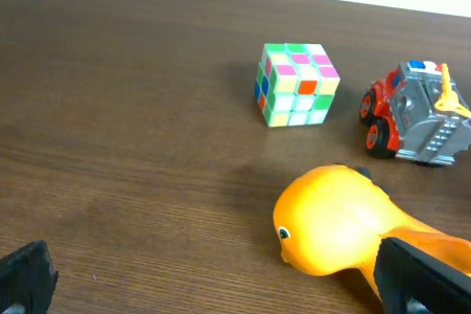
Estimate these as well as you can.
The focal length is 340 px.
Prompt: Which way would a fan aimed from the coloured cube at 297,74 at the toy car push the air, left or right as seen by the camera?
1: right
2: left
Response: 1: right

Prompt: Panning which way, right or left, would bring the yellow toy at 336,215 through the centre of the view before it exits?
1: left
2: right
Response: 2: right

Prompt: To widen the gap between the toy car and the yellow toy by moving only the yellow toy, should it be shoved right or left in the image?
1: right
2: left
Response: 2: left

